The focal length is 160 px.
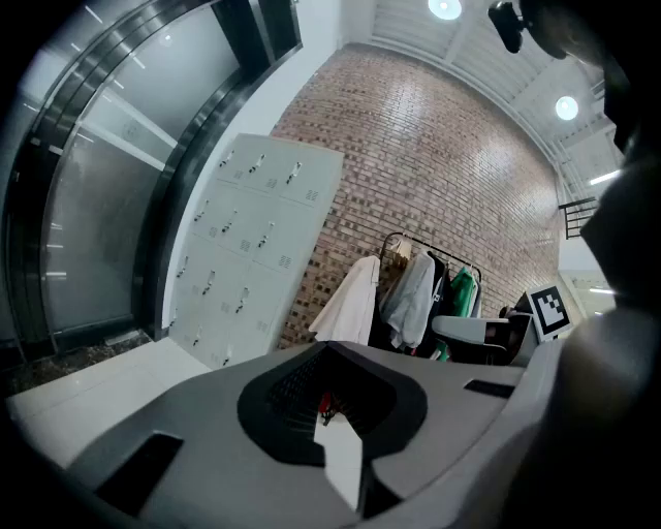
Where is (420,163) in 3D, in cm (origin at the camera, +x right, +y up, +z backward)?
(99.1, 107.8, -139.6)

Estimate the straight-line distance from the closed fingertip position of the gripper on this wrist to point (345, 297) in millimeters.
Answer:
925

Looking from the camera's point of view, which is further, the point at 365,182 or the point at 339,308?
the point at 365,182

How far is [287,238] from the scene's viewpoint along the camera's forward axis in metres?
0.931

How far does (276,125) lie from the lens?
1.398 meters

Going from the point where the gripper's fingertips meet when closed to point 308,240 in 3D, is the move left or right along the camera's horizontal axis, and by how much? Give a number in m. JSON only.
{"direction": "left", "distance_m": 0.147}

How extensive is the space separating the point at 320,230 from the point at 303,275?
16.69 inches

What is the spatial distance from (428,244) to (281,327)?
1.428m

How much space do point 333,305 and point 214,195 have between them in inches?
46.93

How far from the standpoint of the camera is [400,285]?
1155 millimetres

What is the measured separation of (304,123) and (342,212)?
46.66 inches

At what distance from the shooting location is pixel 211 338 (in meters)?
0.910

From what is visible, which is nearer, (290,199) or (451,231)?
(290,199)

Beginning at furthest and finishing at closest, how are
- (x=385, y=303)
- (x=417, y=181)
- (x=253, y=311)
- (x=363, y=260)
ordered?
(x=417, y=181), (x=385, y=303), (x=363, y=260), (x=253, y=311)

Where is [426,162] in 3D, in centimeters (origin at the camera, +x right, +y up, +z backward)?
(106.5, 110.7, -139.8)

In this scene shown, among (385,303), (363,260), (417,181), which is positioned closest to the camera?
(363,260)

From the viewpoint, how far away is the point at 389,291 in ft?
4.279

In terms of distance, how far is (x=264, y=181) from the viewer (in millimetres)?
940

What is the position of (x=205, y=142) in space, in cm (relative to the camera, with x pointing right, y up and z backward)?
(-89.5, 86.1, -76.4)

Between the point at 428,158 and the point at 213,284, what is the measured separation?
2378 mm

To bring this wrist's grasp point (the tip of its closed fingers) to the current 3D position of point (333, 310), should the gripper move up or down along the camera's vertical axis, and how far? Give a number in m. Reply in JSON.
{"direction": "down", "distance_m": 0.291}

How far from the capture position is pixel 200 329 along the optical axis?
91.0cm

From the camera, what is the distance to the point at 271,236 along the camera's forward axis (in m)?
0.931

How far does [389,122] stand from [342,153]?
1.194 metres

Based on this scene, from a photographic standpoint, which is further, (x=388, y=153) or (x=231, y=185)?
(x=388, y=153)

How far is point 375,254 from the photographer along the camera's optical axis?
1360mm

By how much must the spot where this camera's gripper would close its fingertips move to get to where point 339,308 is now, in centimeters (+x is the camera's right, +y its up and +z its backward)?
(5.3, -26.0, -91.5)
